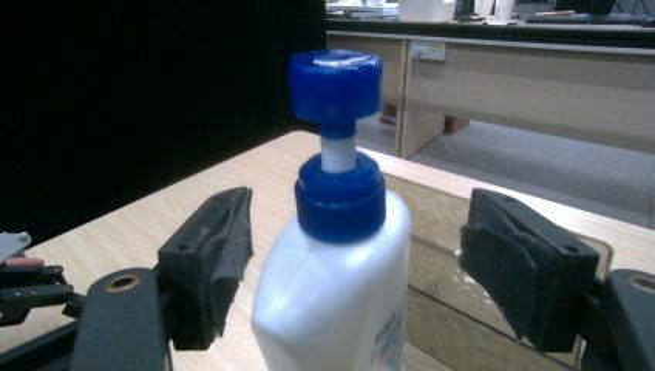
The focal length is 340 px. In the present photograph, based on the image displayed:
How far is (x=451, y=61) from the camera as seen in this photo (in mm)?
1536

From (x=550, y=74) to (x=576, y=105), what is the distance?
0.159 meters

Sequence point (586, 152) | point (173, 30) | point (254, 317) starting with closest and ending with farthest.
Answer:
point (254, 317), point (173, 30), point (586, 152)

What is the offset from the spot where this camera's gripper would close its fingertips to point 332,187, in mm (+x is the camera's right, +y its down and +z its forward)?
(-7, -6, 8)

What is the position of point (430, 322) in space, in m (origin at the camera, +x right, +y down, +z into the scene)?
(0.085, 0.113, 0.277)

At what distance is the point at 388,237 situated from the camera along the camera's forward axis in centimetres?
13.7

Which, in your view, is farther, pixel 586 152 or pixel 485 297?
pixel 586 152

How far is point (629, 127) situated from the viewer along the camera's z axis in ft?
4.085

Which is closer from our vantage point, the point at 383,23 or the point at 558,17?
the point at 383,23

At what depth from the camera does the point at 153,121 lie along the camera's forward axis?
1269 mm

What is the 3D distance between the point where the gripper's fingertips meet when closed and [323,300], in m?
0.037

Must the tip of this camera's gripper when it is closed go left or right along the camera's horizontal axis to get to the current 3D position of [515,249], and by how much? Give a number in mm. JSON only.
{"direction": "right", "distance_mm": 37}

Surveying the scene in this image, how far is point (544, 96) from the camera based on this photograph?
1368 millimetres

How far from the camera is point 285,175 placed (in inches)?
23.97

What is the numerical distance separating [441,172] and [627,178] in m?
1.699

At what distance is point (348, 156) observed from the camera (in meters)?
0.121

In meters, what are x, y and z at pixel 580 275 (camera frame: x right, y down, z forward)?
(0.054, 0.019, 0.071)

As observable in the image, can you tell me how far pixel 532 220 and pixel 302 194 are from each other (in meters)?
0.075

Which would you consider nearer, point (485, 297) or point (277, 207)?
point (485, 297)

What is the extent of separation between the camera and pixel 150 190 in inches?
53.23

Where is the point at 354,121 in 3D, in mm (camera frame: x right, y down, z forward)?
(9, -21, 109)

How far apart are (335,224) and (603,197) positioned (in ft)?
6.304

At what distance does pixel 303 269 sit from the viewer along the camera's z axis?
12.6cm

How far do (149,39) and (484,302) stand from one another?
4.281ft

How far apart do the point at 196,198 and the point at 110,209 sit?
0.928 metres

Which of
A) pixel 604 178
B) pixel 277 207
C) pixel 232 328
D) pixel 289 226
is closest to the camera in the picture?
pixel 289 226

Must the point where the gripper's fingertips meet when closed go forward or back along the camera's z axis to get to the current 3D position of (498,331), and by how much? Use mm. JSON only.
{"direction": "forward", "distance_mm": 124}
